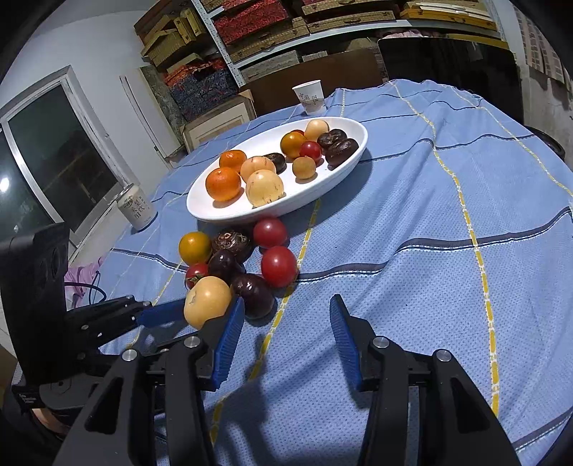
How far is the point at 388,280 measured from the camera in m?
0.131

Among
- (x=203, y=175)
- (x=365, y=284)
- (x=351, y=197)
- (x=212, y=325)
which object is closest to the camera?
(x=212, y=325)

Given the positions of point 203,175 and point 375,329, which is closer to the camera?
point 375,329

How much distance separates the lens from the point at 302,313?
0.145 metres

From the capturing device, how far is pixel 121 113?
98.0cm

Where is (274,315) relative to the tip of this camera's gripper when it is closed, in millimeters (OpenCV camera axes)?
(-11, 14, 23)

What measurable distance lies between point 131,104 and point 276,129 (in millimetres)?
1500

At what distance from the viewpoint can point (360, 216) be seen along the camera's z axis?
186mm

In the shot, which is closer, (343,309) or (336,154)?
(343,309)

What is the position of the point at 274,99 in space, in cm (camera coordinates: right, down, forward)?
(-8.8, -91.9, 118.5)

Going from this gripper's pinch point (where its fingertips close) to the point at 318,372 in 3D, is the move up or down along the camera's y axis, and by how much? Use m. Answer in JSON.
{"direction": "down", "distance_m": 0.037}

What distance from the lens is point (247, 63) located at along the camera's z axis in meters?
1.053

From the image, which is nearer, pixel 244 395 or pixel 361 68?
pixel 244 395

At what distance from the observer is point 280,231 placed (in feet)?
0.615

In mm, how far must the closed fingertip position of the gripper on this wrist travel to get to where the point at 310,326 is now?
22

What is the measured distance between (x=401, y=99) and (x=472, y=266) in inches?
18.10

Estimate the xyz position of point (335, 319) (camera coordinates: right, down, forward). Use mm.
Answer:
(25, 39, 108)

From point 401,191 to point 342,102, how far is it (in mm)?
441

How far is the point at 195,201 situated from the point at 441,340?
301mm

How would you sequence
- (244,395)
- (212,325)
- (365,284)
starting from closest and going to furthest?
(212,325) → (244,395) → (365,284)

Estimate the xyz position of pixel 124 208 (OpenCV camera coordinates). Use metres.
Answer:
(-0.327, -0.073, 0.348)

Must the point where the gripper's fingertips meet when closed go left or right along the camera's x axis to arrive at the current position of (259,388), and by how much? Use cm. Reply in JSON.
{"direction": "left", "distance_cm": 1.8}

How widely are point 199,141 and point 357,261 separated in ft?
5.448

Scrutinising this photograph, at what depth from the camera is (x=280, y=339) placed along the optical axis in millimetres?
136

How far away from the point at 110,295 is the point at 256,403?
0.317 meters

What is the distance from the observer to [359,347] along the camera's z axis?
0.247 feet

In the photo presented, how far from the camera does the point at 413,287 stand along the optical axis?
12.3 cm
